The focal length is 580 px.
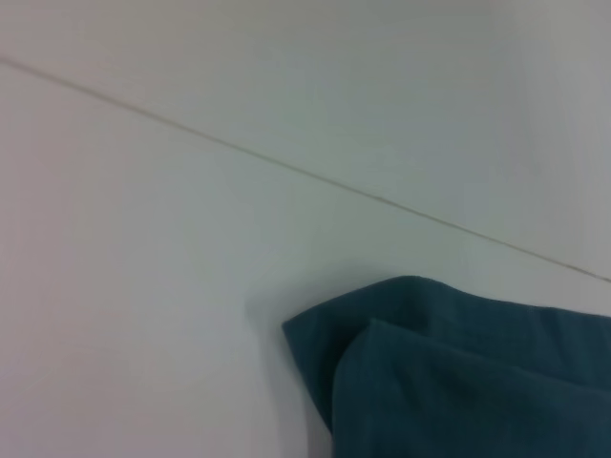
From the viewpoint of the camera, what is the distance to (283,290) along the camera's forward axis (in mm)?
259

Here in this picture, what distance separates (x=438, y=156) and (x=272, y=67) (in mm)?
121

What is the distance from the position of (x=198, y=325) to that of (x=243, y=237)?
2.09 inches

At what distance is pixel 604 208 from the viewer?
437 millimetres

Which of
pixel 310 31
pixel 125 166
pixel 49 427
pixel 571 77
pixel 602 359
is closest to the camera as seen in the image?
pixel 49 427

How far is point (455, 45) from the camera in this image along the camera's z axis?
19.40 inches

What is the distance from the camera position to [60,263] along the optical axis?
0.220 meters

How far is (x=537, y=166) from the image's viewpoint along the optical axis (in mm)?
430

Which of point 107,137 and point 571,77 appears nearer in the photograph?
point 107,137

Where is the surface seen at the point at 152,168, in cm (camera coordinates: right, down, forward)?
(-6.7, -2.9, 26.8)

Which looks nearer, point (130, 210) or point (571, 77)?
point (130, 210)

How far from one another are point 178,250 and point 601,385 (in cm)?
23.2

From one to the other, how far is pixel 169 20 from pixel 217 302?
0.604 feet

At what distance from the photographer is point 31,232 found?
223mm

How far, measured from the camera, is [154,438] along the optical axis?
0.198 metres

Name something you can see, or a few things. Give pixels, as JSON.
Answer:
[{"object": "shirt", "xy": [459, 381]}]

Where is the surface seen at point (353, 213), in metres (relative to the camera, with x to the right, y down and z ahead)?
(0.029, -0.010, 0.310)

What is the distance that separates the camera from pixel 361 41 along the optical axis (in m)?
0.424
